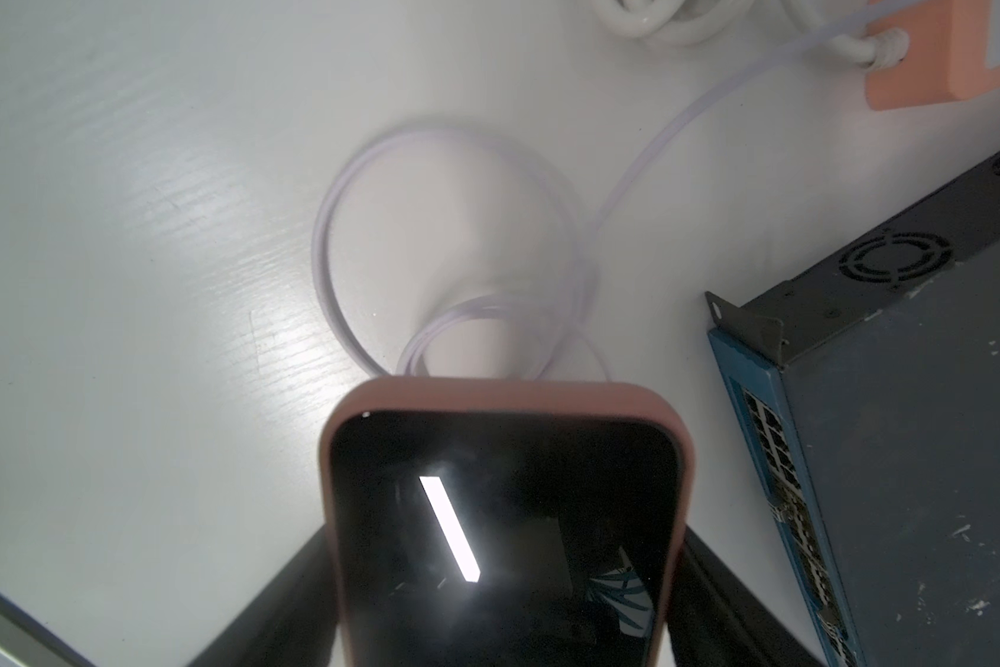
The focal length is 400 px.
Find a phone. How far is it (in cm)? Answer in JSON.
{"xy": [505, 510], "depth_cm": 8.0}
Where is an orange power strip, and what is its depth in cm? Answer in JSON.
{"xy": [947, 36], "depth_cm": 14.4}
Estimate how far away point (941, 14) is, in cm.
14.3
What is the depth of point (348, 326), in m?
0.175
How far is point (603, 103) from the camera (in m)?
0.160
